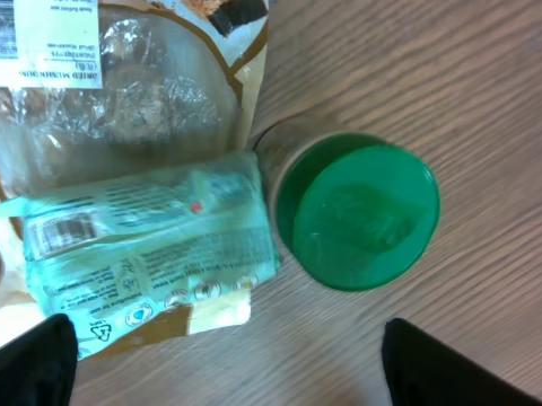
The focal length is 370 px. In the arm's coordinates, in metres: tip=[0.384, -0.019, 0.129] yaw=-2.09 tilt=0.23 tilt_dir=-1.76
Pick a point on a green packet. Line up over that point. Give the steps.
Green packet: pixel (149, 241)
Spot straight below the gripper: (200, 217)
Gap right in the picture ≈ -0.024 m
Gap up in the picture ≈ -0.008 m
Picture right, in the arm's axes = (cos(yaw), sin(yaw)) = (cos(-2.09), sin(-2.09)) = (-0.496, -0.868)
Picture up, in the arm's axes = (-sin(yaw), cos(yaw)) = (0.868, -0.496)
Move = gap right × picture right + gap up × picture up = -0.024 × (-0.496, -0.868) + (-0.008) × (0.868, -0.496) = (0.005, 0.025) m
Goal = tip + move = (0.384, -0.019) + (0.005, 0.025) = (0.389, 0.006) m
Distance to move = √(0.005² + 0.025²) = 0.025 m
Lined up already (within 0.02 m)? 0.025 ≥ 0.02, so no
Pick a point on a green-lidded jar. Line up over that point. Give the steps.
Green-lidded jar: pixel (352, 192)
Spot straight below the gripper: (200, 217)
Gap right in the picture ≈ 0.056 m
Gap up in the picture ≈ 0.018 m
Picture right, in the arm's axes = (cos(yaw), sin(yaw)) = (cos(-2.09), sin(-2.09)) = (-0.496, -0.868)
Picture up, in the arm's axes = (-sin(yaw), cos(yaw)) = (0.868, -0.496)
Move = gap right × picture right + gap up × picture up = 0.056 × (-0.496, -0.868) + 0.018 × (0.868, -0.496) = (-0.012, -0.058) m
Goal = tip + move = (0.384, -0.019) + (-0.012, -0.058) = (0.372, -0.077) m
Distance to move = √((-0.012)² + (-0.058)²) = 0.059 m
Lined up already (within 0.02 m)? 0.059 ≥ 0.02, so no
